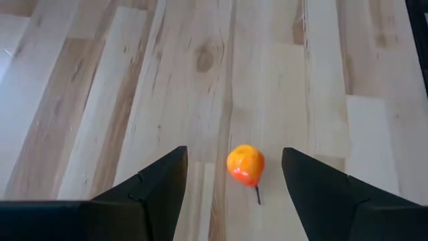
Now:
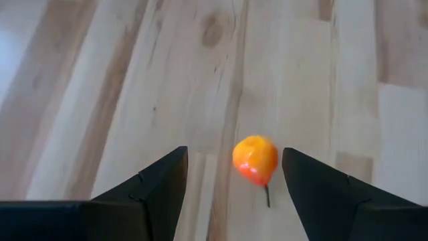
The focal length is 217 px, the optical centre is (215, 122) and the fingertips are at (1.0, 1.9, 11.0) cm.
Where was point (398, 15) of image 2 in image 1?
[359, 37]
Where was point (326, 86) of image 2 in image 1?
[303, 99]
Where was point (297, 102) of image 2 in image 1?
[279, 114]
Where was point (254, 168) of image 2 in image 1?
[245, 172]
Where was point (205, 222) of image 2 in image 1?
[207, 220]
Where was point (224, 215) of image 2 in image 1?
[222, 213]
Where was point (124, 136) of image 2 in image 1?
[134, 151]
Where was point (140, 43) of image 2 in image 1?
[144, 72]
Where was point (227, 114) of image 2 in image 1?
[220, 127]
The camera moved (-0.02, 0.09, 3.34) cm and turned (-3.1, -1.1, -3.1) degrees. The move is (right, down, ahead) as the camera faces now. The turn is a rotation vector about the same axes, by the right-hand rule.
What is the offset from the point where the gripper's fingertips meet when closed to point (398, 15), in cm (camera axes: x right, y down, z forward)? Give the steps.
Same point in image 1: (359, 37)
Lens distortion: small
Without the rotation = (359, 37) rotated by (3.1, 1.1, 3.1) degrees = (373, 30)
Parallax in x = 373 - 398 = -25 px
Pixels from centre = 373 - 215 = 158 px
Depth = (focal length × move right - pixels from centre × move ahead) / parallax = (217 × (-0.02) - 158 × 3.34) / (-25) = (-4.34 - 527.72) / (-25) = -532.06 / (-25) = 21.3 cm
Right of the camera ≈ 18.2 cm
Down from the camera ≈ -10.6 cm
Offset = (right, down, depth) - fingertips = (18.2, -10.6, 21.3) - (1.0, 1.9, 11.0) = (17.2, -12.5, 10.3) cm
If I closed now, would that point be between the fingertips? no
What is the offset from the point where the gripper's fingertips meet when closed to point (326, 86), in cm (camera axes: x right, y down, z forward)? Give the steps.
Same point in image 1: (303, 99)
Lens distortion: small
Without the rotation = (303, 99) rotated by (3.1, 1.1, 3.1) degrees = (310, 92)
Parallax in x = 310 - 326 = -16 px
Pixels from centre = 310 - 215 = 95 px
Depth = (focal length × move right - pixels from centre × move ahead) / parallax = (217 × (-0.02) - 95 × 3.34) / (-16) = (-4.34 - 317.3) / (-16) = -321.64 / (-16) = 20.1 cm
Right of the camera = (x - centre x) × depth / focal length = (326 - 215) × 20.1 / 217 = 10.3 cm
Down from the camera = (y - centre y) × depth / focal length = (86 - 122) × 20.1 / 217 = -3.3 cm
Offset = (right, down, depth) - fingertips = (10.3, -3.3, 20.1) - (1.0, 1.9, 11.0) = (9.3, -5.2, 9.1) cm
If I closed now, would that point be between the fingertips? no
